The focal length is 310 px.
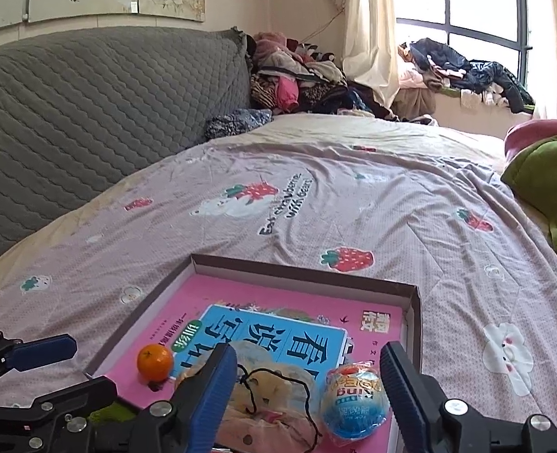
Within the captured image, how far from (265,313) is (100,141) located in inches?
33.26

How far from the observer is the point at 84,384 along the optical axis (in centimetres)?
12.6

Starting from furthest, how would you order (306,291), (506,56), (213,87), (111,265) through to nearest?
1. (506,56)
2. (213,87)
3. (111,265)
4. (306,291)

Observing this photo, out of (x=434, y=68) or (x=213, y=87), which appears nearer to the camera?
(x=213, y=87)

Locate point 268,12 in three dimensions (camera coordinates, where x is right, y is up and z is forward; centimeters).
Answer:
(-15.1, 196.0, 226.4)

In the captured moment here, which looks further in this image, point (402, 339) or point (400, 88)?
point (400, 88)

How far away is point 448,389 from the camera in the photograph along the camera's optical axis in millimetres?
217

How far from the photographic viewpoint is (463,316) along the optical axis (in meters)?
0.296

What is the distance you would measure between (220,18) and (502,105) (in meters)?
2.376

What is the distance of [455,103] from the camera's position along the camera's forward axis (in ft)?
7.213

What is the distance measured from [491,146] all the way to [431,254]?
105.2cm

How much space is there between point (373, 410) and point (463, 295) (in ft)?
0.771

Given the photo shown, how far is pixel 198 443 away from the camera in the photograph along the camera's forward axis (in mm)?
64

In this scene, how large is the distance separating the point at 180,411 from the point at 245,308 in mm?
279

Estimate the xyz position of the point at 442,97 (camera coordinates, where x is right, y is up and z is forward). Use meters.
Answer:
(1.388, 1.195, 2.227)

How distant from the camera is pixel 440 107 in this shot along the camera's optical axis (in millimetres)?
2270

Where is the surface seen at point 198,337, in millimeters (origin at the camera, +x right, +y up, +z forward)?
(-91, -119, 311)

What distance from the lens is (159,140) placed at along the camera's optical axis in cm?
109.3

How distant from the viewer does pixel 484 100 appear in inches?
81.10

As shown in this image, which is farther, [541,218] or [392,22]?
[392,22]

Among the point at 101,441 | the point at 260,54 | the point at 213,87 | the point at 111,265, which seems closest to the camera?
the point at 101,441

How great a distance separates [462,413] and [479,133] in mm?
2911

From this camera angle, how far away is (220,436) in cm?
17.6
